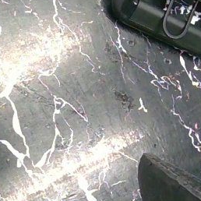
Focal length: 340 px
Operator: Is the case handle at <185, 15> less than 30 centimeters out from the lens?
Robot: No
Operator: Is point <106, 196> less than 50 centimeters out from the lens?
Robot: Yes
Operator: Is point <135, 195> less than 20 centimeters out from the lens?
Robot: No
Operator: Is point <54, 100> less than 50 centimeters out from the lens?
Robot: Yes
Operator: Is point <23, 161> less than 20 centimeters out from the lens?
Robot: No
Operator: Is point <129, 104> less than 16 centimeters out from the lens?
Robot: No
